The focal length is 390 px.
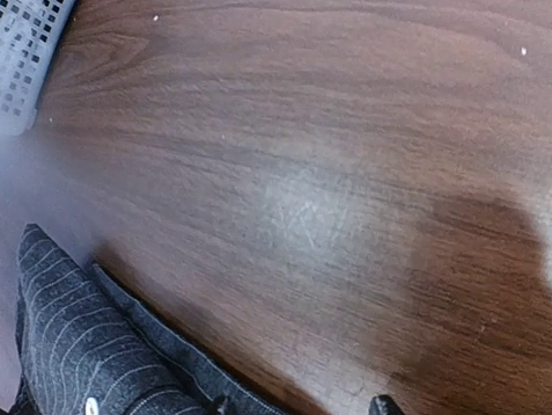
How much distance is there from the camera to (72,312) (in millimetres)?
155

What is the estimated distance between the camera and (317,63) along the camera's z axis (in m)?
0.144

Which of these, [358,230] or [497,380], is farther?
[358,230]

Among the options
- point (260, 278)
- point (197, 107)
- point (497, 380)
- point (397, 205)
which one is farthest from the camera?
point (197, 107)

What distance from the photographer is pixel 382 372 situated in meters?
0.111

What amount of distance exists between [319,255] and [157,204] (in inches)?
3.61

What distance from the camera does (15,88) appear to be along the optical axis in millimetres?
289

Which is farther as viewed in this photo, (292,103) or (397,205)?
(292,103)

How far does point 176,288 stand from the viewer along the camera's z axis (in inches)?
6.59

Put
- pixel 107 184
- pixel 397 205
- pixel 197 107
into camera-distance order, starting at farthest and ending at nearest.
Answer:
pixel 107 184 > pixel 197 107 > pixel 397 205

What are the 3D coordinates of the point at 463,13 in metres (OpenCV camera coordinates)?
(0.063, -0.067, 0.112)

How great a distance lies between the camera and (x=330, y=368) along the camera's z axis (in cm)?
12.1

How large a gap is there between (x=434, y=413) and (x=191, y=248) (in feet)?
0.377

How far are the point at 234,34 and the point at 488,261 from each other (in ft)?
0.483

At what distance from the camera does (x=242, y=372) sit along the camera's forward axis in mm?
140

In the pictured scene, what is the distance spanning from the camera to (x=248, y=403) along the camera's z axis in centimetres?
12.8

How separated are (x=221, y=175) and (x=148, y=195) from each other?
0.050 meters

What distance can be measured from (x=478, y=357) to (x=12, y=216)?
385 mm

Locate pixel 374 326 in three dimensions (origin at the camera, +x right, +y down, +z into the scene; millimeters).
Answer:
(30, 37, 115)

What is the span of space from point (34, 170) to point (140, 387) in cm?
25.7

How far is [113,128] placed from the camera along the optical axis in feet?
0.733

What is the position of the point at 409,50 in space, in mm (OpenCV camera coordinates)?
(45, -54, 123)

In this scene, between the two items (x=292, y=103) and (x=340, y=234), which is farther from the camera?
(x=292, y=103)
